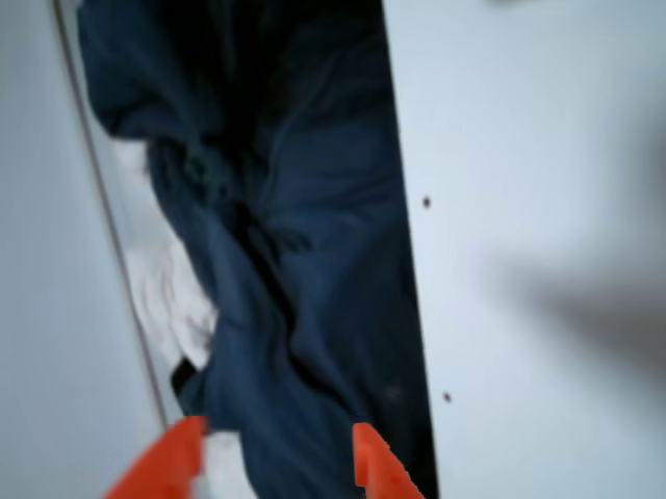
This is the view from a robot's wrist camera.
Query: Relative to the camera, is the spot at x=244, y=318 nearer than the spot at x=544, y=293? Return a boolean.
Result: false
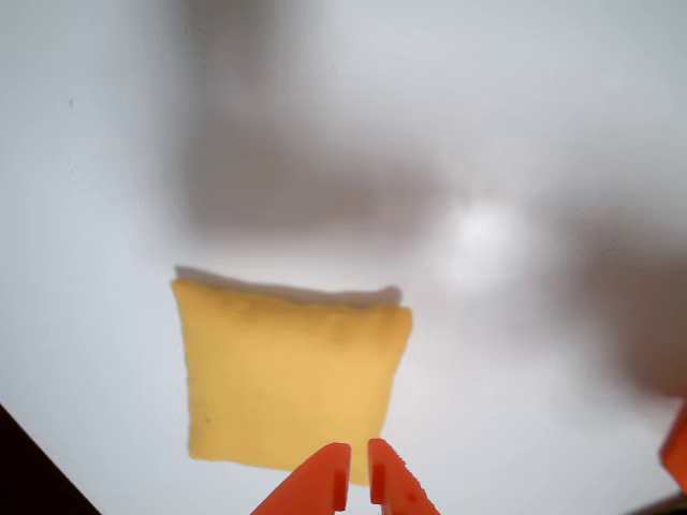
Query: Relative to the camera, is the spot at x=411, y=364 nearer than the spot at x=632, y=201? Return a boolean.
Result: false
